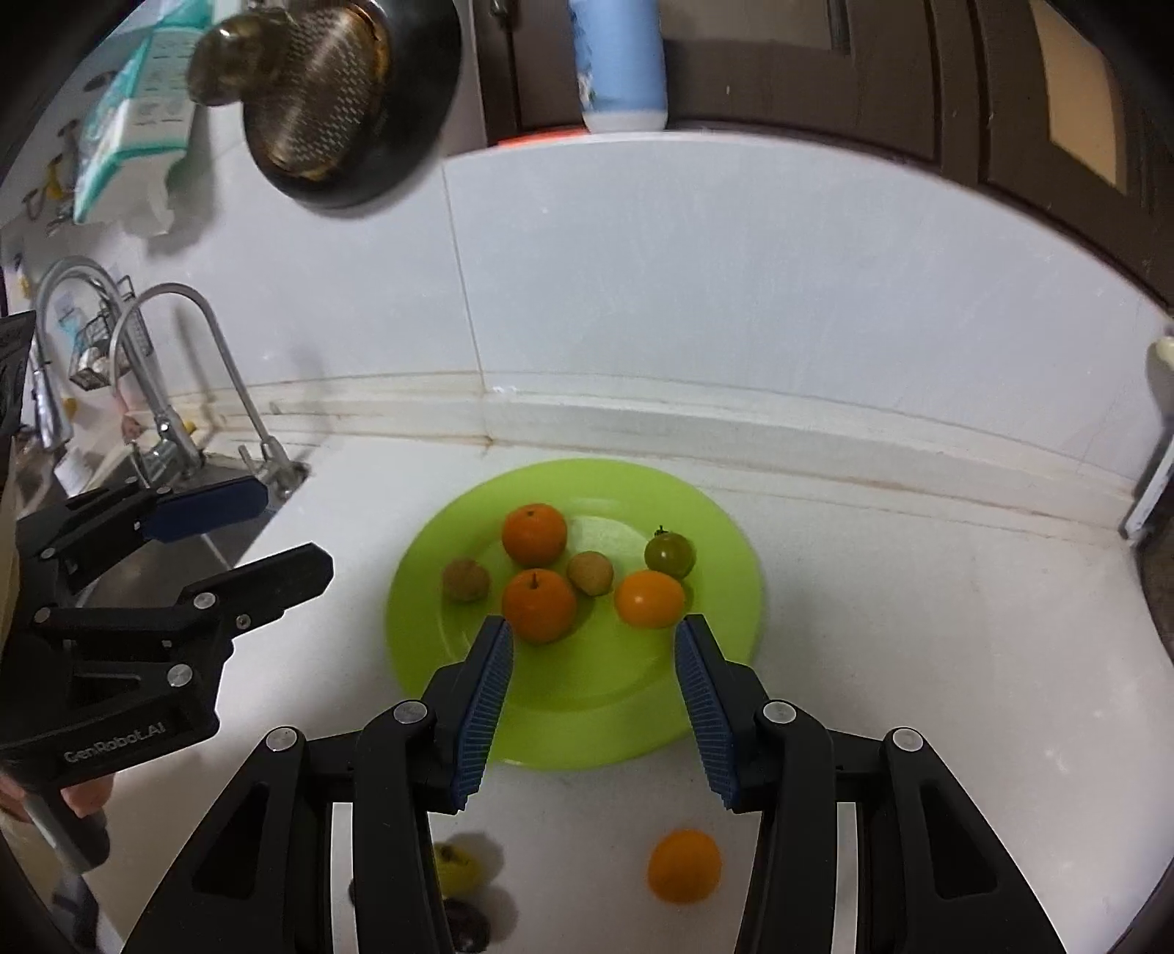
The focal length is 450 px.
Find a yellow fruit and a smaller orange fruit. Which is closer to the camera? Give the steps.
Yellow fruit: at (456, 865), depth ~ 14.0 cm
Smaller orange fruit: at (650, 599), depth ~ 23.2 cm
Comparison: 14.0 < 23.2
Closer: yellow fruit
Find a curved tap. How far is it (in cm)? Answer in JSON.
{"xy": [234, 370], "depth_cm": 30.8}
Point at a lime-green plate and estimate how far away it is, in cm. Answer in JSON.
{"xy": [412, 587], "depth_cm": 26.1}
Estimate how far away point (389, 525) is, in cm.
33.0
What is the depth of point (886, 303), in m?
0.240
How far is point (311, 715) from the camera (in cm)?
21.2
